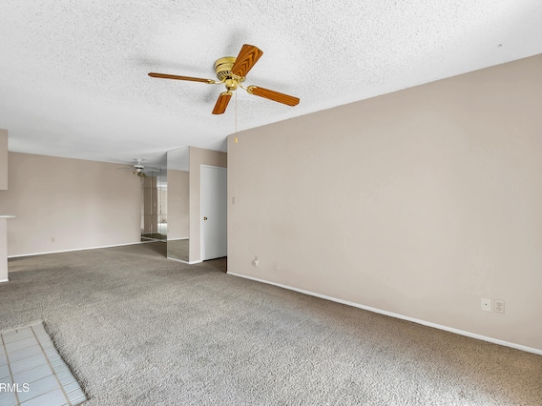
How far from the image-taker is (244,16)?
1744 mm

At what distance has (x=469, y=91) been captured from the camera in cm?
252

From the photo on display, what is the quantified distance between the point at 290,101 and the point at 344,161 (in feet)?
3.95

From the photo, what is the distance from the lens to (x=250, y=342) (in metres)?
2.41

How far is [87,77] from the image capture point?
254 centimetres

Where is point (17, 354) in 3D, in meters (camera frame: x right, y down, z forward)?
(-2.07, 1.23, 2.23)

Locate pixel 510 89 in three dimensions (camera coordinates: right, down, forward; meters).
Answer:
(2.00, -0.96, 2.35)

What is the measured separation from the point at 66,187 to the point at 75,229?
1068mm

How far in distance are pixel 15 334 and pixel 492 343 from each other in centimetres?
429

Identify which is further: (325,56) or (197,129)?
(197,129)

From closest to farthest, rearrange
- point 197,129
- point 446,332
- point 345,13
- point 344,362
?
1. point 345,13
2. point 344,362
3. point 446,332
4. point 197,129

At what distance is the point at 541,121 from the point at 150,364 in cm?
358

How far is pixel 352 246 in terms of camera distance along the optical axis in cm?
325

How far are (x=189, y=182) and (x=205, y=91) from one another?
2795 mm

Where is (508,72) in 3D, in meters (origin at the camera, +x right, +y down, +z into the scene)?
(2.00, -1.10, 2.36)

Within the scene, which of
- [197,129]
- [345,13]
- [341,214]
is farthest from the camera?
[197,129]

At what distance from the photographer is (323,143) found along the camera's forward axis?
11.5 feet

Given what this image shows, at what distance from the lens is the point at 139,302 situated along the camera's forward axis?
10.9 feet

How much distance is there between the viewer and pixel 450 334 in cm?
258

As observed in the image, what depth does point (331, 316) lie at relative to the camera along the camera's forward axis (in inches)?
116

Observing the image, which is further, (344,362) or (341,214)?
(341,214)

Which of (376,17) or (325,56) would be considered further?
(325,56)

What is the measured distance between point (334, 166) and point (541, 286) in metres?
2.12
